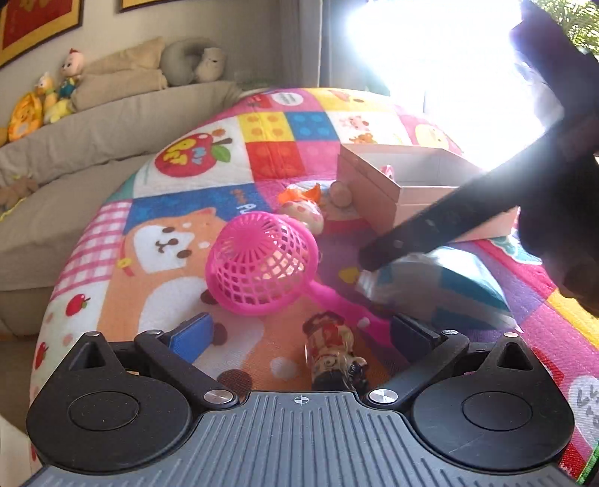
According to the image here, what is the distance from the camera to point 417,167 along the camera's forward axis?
0.439 metres

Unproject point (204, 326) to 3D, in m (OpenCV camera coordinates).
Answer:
(-0.046, 0.038, 0.126)

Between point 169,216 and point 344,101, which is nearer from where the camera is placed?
point 169,216

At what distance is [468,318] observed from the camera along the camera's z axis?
155 millimetres

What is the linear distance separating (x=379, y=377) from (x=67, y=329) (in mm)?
253

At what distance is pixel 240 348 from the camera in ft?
0.585

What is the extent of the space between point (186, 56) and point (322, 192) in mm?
1134

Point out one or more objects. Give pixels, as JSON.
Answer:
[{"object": "small figurine keychain", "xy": [333, 352]}, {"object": "pink mesh scoop", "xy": [258, 262]}, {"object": "packet", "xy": [431, 289]}]

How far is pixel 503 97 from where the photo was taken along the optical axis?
1.460 metres

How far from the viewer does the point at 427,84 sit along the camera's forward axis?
2314 mm

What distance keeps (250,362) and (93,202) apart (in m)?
0.743

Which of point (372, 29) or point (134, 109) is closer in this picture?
point (134, 109)

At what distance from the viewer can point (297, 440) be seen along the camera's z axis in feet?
0.155

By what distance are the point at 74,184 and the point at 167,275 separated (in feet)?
2.997

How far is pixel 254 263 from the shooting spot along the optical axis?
17.5 cm

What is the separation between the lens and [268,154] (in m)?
0.477

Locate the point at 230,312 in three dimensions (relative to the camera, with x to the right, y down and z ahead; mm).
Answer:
(-53, 50, 205)

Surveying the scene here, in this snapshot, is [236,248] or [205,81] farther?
[205,81]
